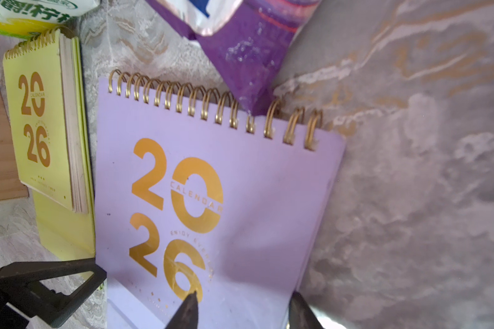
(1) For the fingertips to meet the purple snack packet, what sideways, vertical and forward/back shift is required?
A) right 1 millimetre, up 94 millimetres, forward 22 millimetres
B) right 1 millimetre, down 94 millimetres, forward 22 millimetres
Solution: A
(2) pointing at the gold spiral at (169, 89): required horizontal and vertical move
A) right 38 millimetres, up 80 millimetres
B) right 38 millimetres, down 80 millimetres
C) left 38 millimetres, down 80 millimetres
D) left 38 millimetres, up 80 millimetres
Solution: D
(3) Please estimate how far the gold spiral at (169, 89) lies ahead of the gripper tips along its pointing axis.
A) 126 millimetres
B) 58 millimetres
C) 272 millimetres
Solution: B
